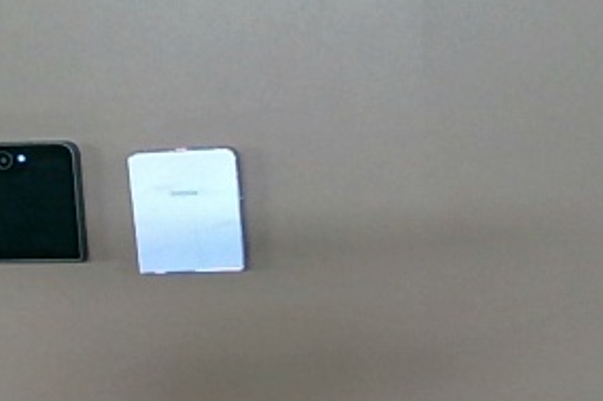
If the photo were cut along a vertical line running between the lilac phone @ x=185, y=211 and the small black phone @ x=28, y=202, which piece would hold the lilac phone @ x=185, y=211, the right or left one?

Right.

If the gripper were directly over the small black phone @ x=28, y=202 but should be over the lilac phone @ x=185, y=211, which way should it shift to correct the error, left or right?

Right.

